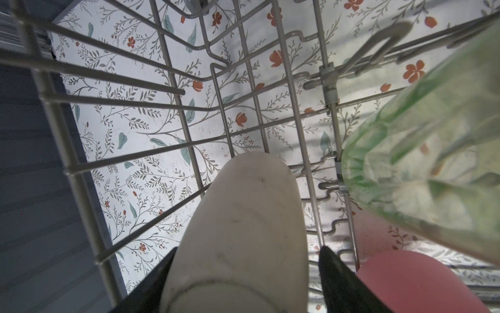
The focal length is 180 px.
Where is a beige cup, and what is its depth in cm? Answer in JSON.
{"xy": [243, 206], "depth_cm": 8.4}
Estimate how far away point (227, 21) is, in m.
0.204
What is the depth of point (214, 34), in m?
0.212
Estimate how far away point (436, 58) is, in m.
0.148
